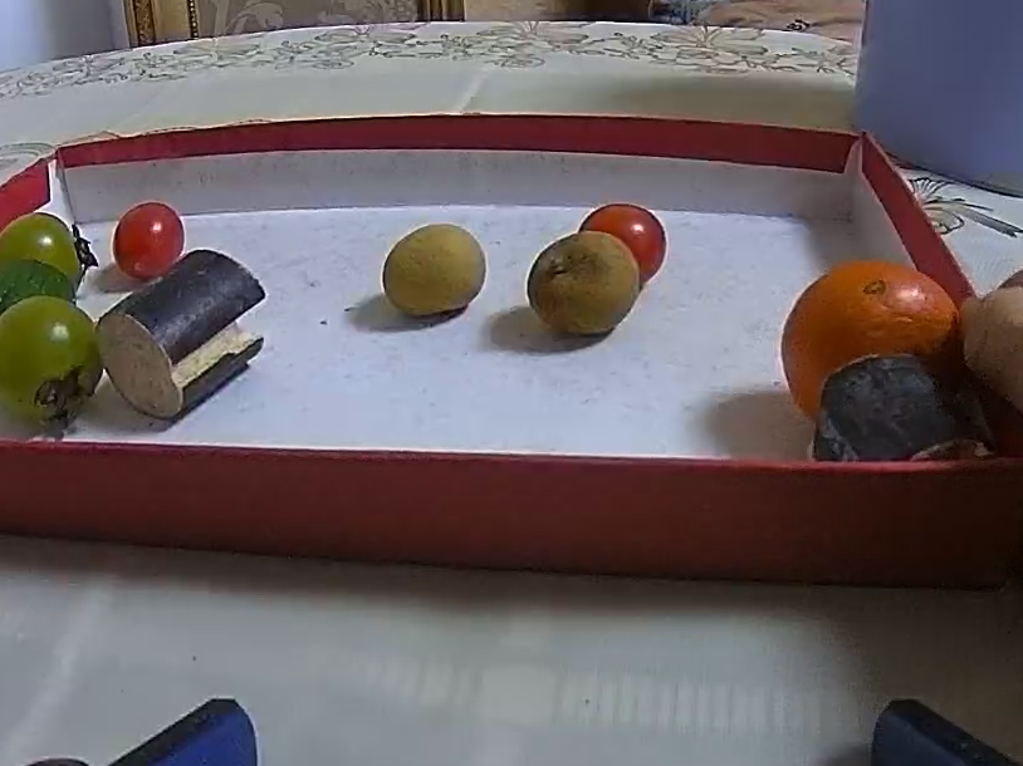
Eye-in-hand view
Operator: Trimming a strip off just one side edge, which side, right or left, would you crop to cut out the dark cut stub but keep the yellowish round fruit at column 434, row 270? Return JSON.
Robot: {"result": "right"}
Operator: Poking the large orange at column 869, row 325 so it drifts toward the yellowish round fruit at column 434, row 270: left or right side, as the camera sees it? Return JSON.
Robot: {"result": "right"}
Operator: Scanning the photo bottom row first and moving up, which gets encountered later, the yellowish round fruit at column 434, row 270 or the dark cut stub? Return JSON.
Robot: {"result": "the yellowish round fruit"}
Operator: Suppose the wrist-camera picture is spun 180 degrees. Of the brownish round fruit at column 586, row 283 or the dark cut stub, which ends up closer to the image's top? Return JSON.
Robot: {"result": "the dark cut stub"}
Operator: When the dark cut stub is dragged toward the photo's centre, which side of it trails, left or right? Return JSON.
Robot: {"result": "right"}
